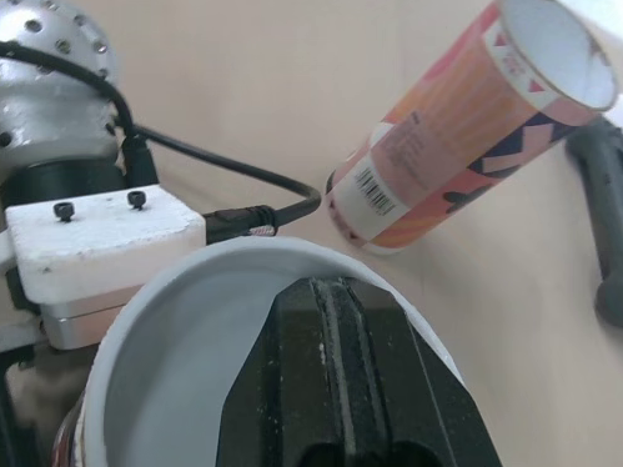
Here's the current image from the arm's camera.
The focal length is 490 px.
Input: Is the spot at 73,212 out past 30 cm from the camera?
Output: no
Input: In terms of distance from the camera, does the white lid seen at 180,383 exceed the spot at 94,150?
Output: no
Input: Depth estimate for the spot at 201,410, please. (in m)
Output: Approximately 0.094 m.
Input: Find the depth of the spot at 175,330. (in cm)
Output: Maybe 9.3 cm.
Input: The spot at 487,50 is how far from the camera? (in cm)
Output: 20.5 cm, roughly.
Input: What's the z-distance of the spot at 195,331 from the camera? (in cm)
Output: Close to 9.7 cm.
